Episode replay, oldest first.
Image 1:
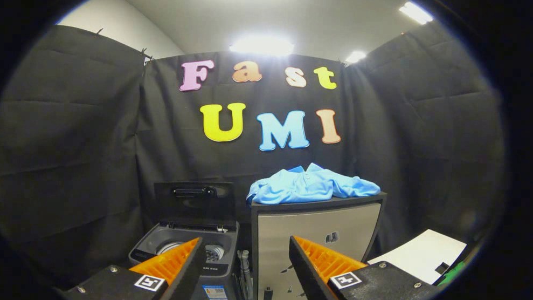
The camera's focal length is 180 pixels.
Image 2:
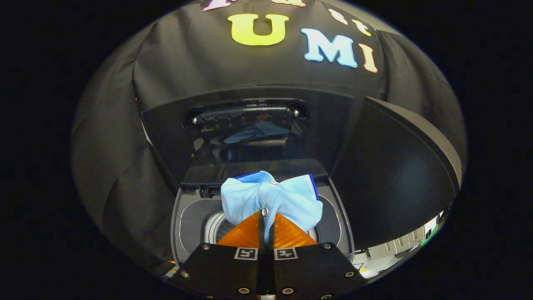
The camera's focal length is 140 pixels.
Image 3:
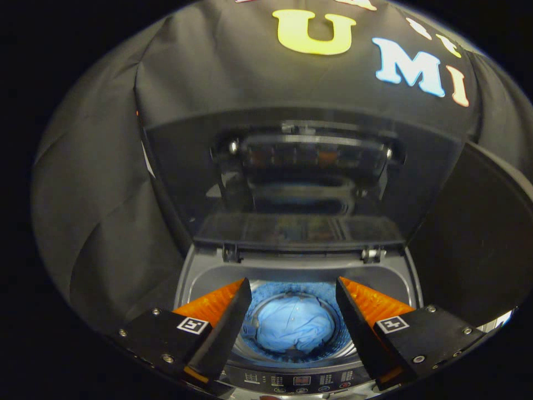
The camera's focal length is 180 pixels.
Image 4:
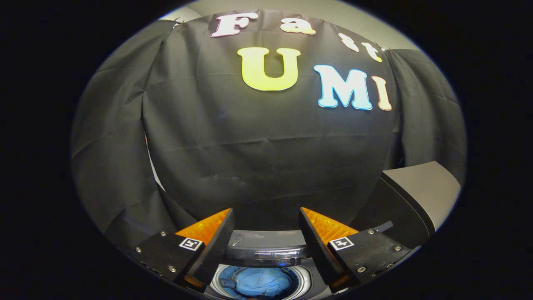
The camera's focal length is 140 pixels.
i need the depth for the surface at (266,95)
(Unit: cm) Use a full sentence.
Seen from the camera, the surface at (266,95) lies at a depth of 59.0 centimeters.
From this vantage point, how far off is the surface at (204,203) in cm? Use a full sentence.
The camera sees the surface at (204,203) at a depth of 64.4 centimeters.
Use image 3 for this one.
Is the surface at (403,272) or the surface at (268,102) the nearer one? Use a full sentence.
Comparing the surface at (403,272) with the surface at (268,102), the nearer to the camera is the surface at (403,272).
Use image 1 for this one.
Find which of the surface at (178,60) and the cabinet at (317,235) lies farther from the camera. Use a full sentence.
Of the surface at (178,60) and the cabinet at (317,235), the more distant from the viewpoint is the surface at (178,60).
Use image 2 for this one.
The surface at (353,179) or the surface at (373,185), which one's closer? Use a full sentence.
Of the two, the surface at (373,185) and the surface at (353,179), the one nearest the camera is the surface at (373,185).
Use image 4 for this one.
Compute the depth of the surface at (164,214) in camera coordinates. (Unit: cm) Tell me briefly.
The camera depth at the surface at (164,214) is 47.5 centimeters.
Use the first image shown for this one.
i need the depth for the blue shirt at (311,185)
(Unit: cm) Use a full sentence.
The blue shirt at (311,185) is at a depth of 50.9 centimeters.
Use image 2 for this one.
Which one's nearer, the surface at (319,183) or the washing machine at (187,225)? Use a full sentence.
Comparing the surface at (319,183) with the washing machine at (187,225), the nearer to the camera is the washing machine at (187,225).
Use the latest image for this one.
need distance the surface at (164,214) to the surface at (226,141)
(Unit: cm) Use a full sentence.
The segment joining the surface at (164,214) and the surface at (226,141) has a length of 55.3 centimeters.
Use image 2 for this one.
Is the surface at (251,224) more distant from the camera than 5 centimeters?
yes
